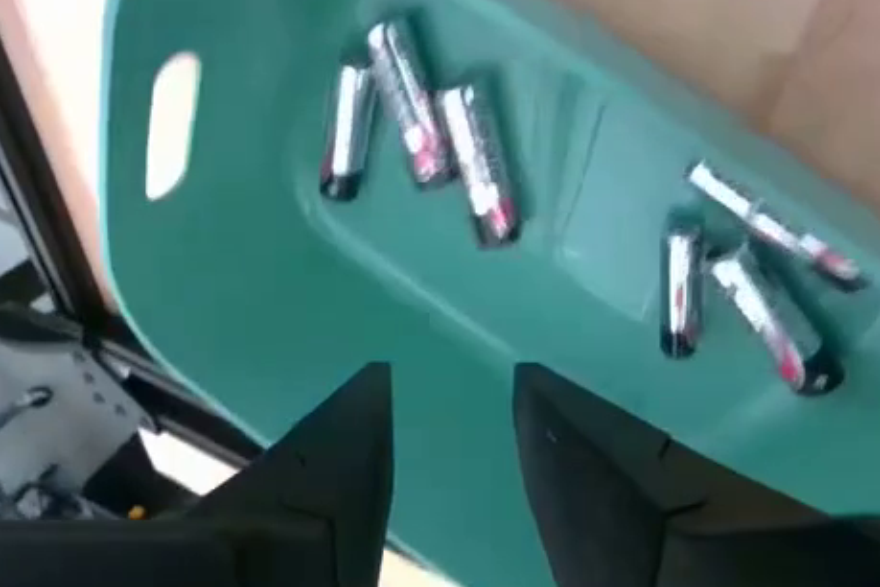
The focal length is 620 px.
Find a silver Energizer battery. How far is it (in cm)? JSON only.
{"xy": [810, 369], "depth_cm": 16.6}
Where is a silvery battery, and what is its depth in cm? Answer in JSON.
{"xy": [401, 77], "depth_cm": 17.7}
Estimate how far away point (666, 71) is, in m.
0.152
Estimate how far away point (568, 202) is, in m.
0.184
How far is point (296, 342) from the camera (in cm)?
21.3
